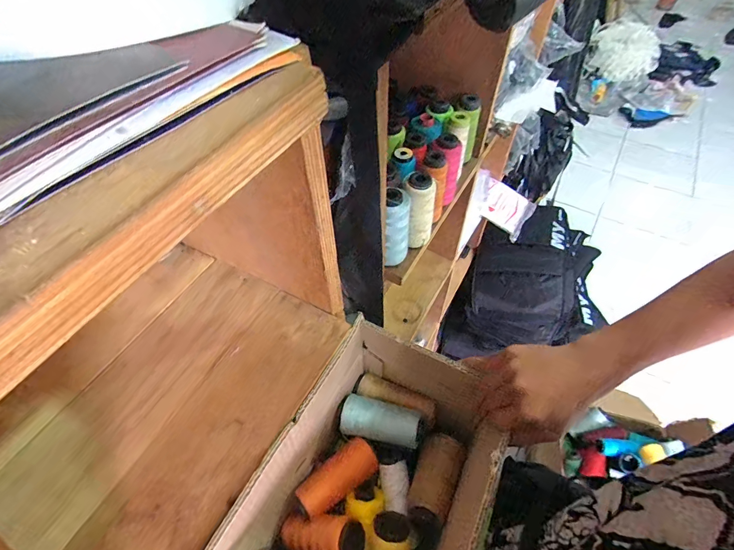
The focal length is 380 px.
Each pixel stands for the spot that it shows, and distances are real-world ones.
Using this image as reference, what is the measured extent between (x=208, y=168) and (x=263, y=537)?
447mm

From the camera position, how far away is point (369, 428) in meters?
0.494

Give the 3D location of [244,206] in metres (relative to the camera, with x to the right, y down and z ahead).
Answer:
(-0.122, -0.068, 0.373)

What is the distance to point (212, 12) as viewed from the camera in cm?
21.9

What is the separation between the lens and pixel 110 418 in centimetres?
37.7

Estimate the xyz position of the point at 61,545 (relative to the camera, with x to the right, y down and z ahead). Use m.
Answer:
(-0.255, 0.226, 0.314)

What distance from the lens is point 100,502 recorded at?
335 mm

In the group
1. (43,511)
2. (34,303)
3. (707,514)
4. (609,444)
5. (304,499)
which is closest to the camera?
(34,303)

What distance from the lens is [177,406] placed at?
384 mm

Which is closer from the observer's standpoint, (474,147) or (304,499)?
(304,499)

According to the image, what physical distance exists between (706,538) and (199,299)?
1.562 feet

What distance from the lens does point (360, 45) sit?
27.7 cm

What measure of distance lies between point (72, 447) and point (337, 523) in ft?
0.943

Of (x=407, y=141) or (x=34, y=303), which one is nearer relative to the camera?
(x=34, y=303)

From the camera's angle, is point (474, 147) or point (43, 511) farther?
point (474, 147)

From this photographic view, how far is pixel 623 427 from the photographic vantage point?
106.0 cm

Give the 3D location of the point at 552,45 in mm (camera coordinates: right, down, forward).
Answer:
(422, -522, 857)

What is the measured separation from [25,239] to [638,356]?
0.442m

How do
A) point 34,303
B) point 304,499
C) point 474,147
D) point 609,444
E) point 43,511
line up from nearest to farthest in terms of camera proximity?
point 34,303, point 43,511, point 304,499, point 474,147, point 609,444

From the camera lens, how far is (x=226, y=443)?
36.4 centimetres

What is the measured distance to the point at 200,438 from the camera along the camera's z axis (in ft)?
1.203

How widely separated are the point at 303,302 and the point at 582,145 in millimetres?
2274

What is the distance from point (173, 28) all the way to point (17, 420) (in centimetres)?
40.2
